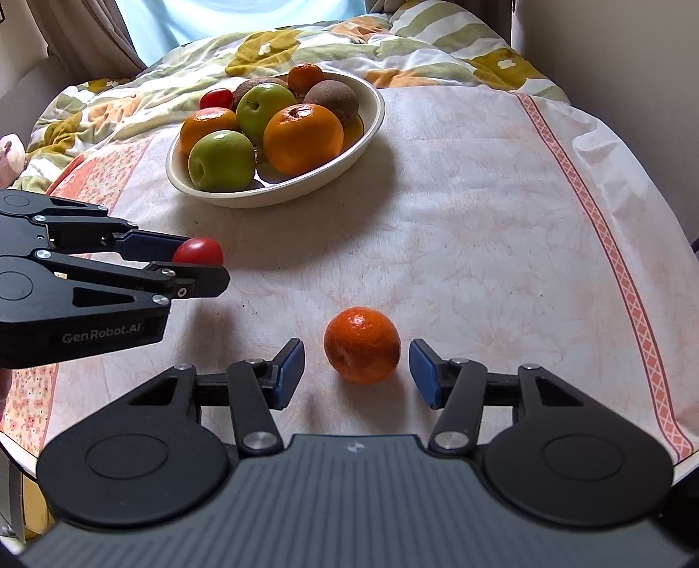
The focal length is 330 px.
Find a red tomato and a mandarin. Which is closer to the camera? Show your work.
Red tomato: pixel (200, 249), depth ≈ 17.6 cm
Mandarin: pixel (360, 342), depth ≈ 13.2 cm
Comparison: 13.2 < 17.6
Closer: mandarin
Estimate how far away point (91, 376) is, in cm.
18.1
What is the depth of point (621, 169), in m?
0.20
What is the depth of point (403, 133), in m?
0.28
